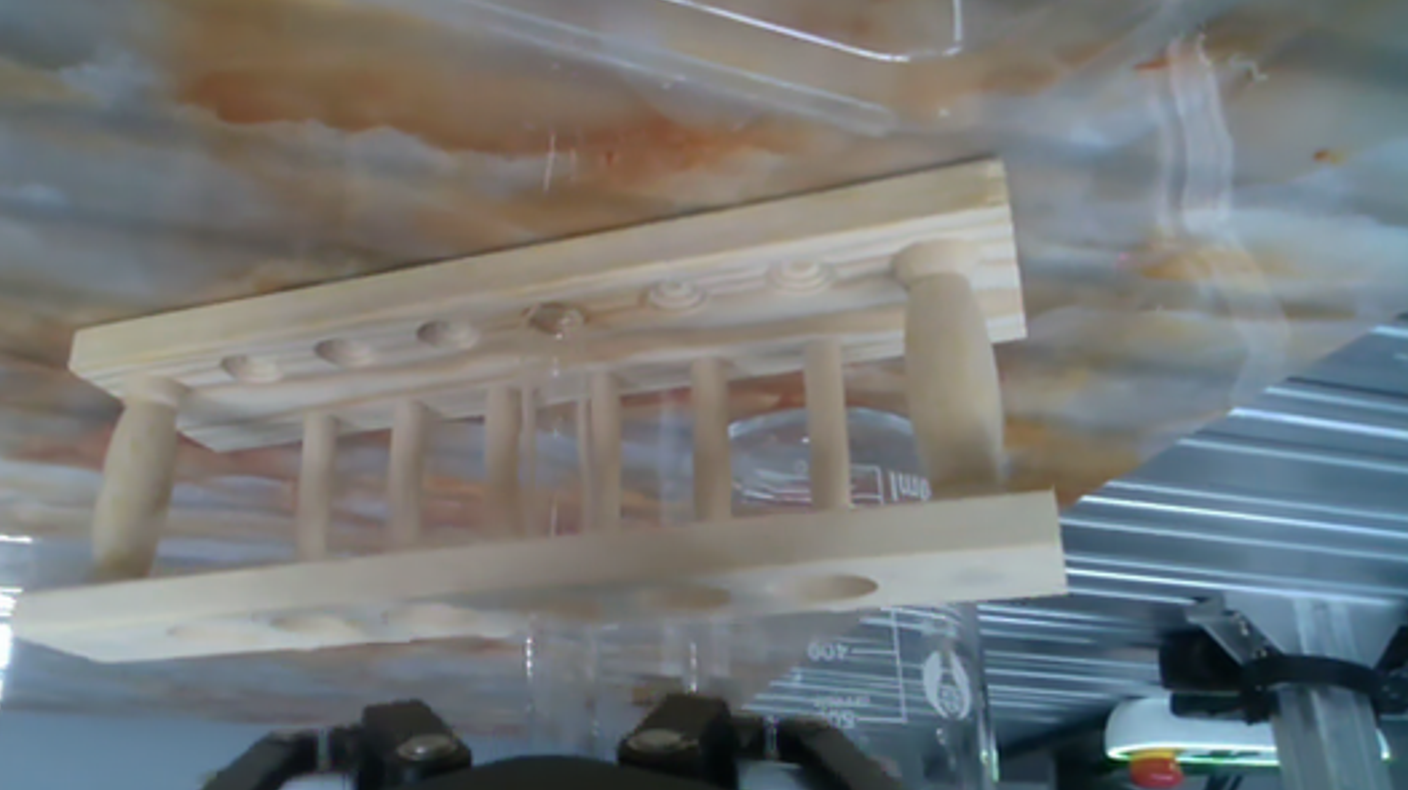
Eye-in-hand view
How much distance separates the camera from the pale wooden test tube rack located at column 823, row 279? I'd estimate 26.6 cm.
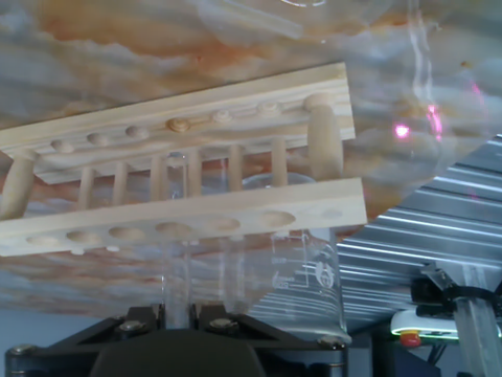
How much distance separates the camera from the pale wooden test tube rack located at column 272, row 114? I'd estimate 28.3 cm.
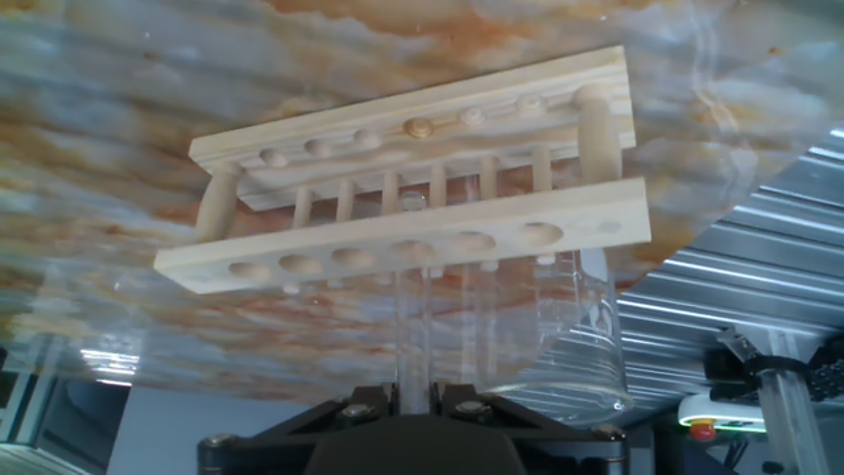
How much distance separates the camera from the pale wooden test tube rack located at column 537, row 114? I'd estimate 29.0 cm.
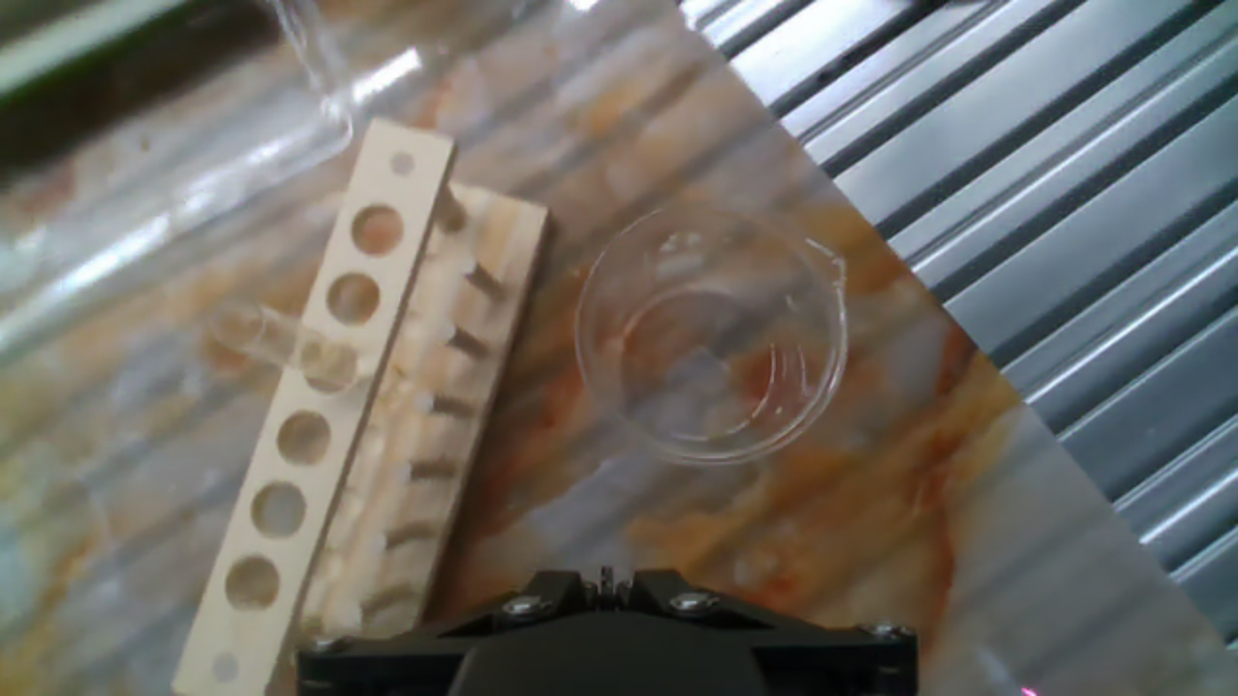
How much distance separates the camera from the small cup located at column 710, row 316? I'd estimate 42.2 cm.
